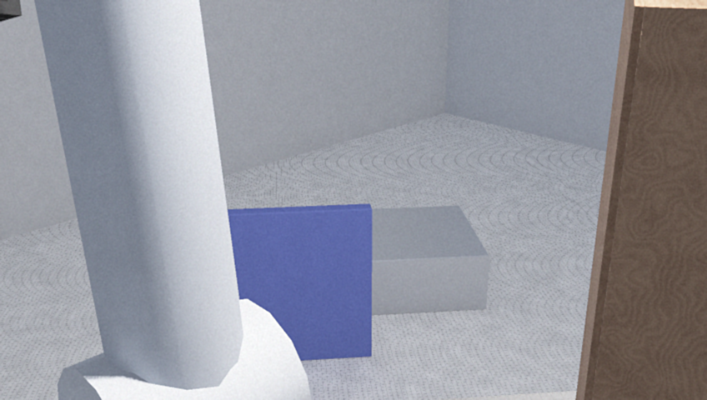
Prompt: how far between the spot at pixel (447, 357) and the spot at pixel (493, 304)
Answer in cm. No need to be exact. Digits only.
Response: 39

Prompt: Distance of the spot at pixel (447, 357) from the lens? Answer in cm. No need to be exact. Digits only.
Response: 236

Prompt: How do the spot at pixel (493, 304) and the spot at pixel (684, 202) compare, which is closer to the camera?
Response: spot at pixel (684, 202)

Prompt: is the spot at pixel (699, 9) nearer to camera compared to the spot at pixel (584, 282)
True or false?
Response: true

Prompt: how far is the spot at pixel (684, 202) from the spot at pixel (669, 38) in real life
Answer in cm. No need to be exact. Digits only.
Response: 7

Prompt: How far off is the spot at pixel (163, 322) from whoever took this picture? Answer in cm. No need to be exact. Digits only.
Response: 41

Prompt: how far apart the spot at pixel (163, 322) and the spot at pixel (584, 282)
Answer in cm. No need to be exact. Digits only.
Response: 261

